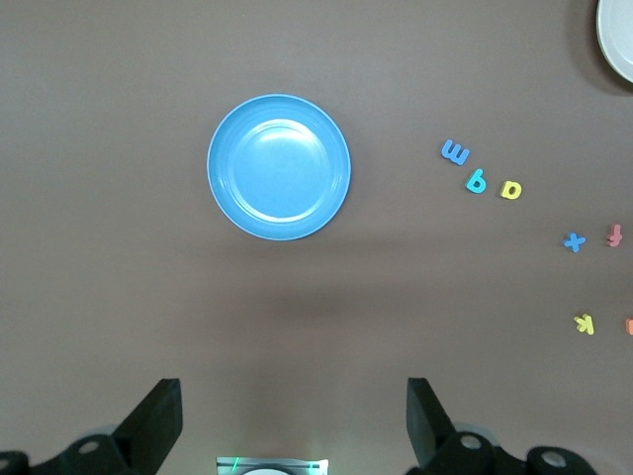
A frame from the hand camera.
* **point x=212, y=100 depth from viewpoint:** 53.0 cm
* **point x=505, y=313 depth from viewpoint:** 59.0 cm
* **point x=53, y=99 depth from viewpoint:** 53.5 cm
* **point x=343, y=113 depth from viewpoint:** 53.1 cm
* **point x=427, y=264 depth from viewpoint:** 57.5 cm
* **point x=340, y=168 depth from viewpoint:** 53.2 cm
